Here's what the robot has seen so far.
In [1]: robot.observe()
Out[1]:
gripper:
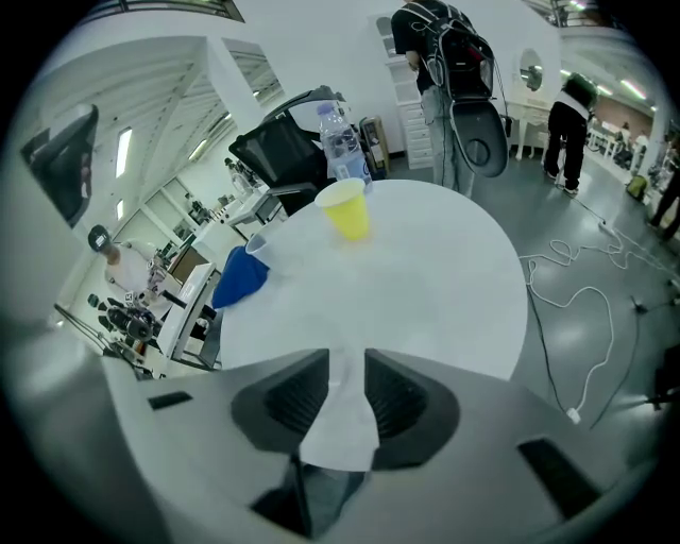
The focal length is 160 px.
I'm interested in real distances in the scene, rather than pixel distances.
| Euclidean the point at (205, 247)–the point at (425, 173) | 3.983 m |
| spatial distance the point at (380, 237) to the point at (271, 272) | 0.208 m |
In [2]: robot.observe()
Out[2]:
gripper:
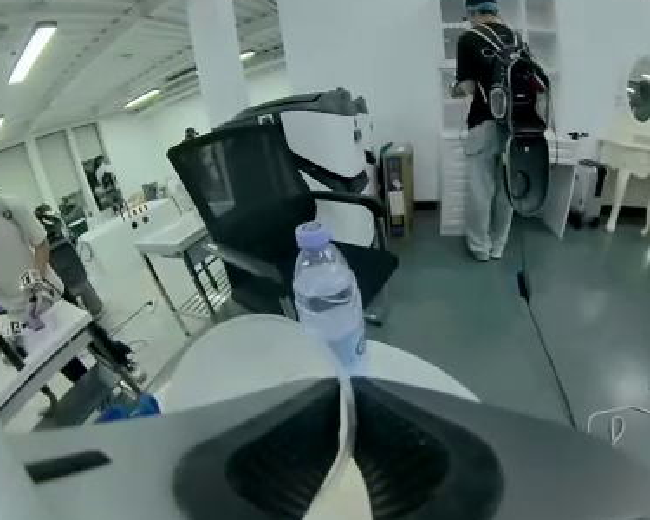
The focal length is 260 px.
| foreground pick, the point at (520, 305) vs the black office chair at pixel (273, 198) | the black office chair at pixel (273, 198) |
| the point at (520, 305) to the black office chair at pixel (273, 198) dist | 1.341 m |
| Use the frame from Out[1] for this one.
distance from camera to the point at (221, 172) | 3.979 m |
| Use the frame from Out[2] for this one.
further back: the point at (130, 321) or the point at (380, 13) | the point at (130, 321) |
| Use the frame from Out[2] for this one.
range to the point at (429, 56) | 1.654 m |
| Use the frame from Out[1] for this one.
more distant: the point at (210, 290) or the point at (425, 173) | the point at (425, 173) |
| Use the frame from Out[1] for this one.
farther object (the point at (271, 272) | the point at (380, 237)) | the point at (271, 272) |
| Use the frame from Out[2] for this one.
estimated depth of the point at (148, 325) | 1.874 m |
